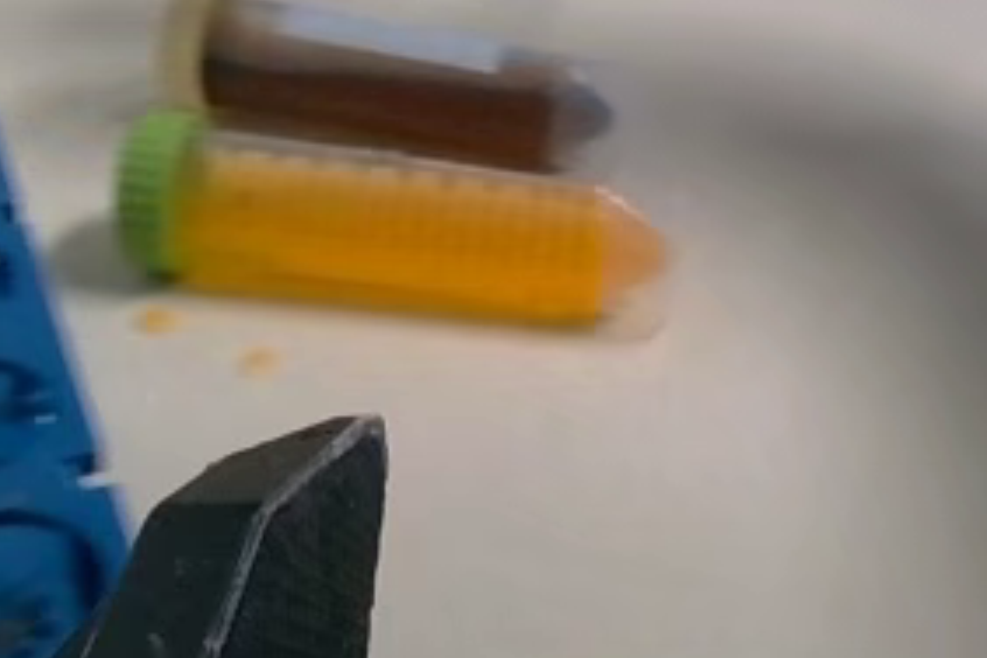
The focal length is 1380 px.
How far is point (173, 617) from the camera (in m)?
0.069
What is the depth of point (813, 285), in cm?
31.4
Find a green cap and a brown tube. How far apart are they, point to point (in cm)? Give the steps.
Green cap: pixel (162, 148), depth ≈ 27.5 cm
Brown tube: pixel (309, 75), depth ≈ 33.2 cm
Offset across the image ≈ 3.2 cm
Depth offset = 33.2 − 27.5 = 5.7 cm
Distance = √(offset across the image² + depth offset²) = √(3.2² + 5.7²) = 6.5 cm
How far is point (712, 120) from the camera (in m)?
0.378
